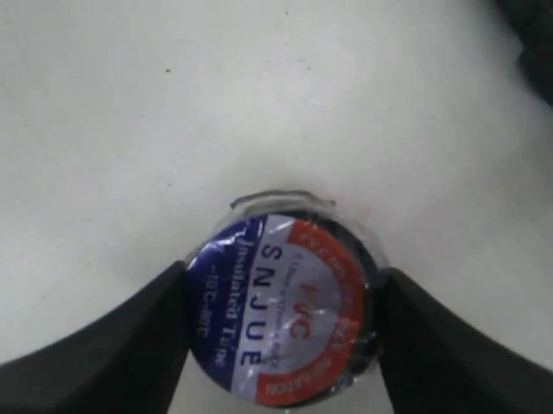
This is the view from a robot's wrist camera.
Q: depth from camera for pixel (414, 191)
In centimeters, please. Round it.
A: about 13 centimeters
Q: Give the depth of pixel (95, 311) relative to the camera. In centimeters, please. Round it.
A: about 13 centimeters
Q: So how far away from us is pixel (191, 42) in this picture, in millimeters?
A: about 127 millimeters
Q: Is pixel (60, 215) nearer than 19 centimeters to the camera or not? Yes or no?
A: yes
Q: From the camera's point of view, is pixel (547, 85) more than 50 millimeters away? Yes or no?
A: yes
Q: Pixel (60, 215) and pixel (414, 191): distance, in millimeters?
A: about 107 millimeters
